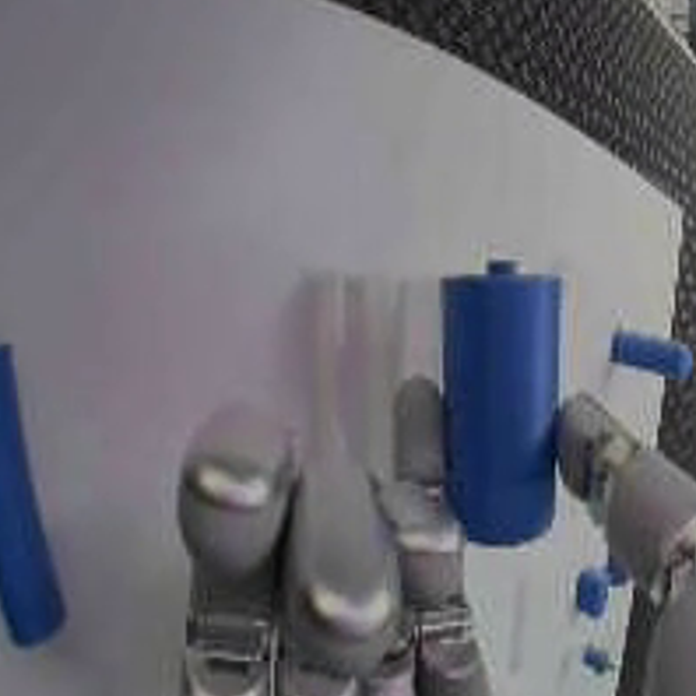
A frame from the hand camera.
**Range to the spot at pixel x=680, y=268? Tell me briefly.**
28.8cm, roughly.

**Is the spot at pixel x=96, y=574 less than 5cm away from where the picture was taken?**
no

**Would the spot at pixel x=588, y=124 be farther from the viewpoint than the spot at pixel x=666, y=307?**
no

**The spot at pixel x=304, y=370 is how far from the camera? Tell me briefly.**
14.2cm.

**Need depth of the spot at pixel x=275, y=395 from the camera. Tell me briefly.**
Looks like 13.8cm.

**Compute the depth of the spot at pixel x=205, y=107 in camera coordinates. Tell me briefly.**
Roughly 12.3cm.

**How far is the spot at pixel x=205, y=107 from the spot at pixel x=304, y=370? Answer in a sentence.**
It comes to 6.4cm.

